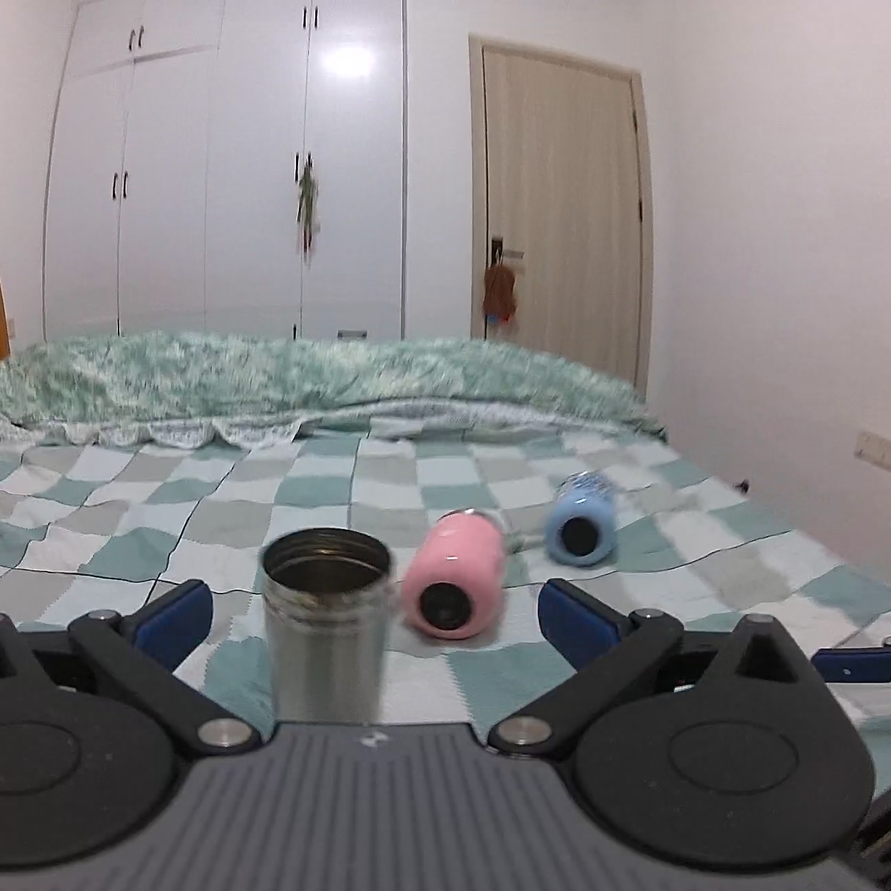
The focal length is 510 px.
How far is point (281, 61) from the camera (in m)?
1.832
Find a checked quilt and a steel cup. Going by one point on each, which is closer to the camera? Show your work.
Checked quilt: pixel (160, 507), depth ≈ 64.6 cm
Steel cup: pixel (325, 627), depth ≈ 21.8 cm
Comparison: 21.8 < 64.6
Answer: steel cup
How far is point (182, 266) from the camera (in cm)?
209.2
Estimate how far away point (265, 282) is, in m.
2.136
